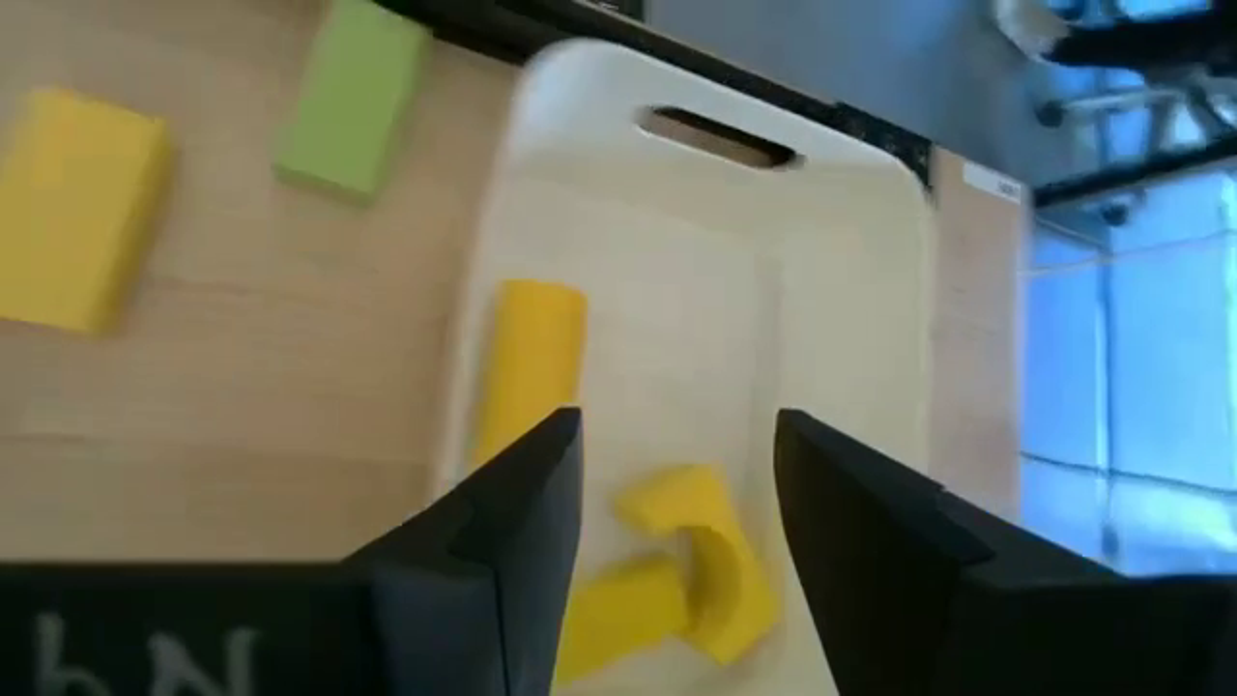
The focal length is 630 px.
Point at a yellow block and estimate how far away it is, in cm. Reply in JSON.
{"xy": [84, 171], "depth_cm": 16.7}
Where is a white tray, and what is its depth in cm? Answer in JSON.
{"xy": [748, 269], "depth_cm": 27.2}
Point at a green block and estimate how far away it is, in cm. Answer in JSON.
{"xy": [372, 45], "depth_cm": 20.5}
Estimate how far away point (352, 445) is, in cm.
20.5
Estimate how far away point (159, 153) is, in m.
0.18
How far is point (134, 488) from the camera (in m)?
0.18
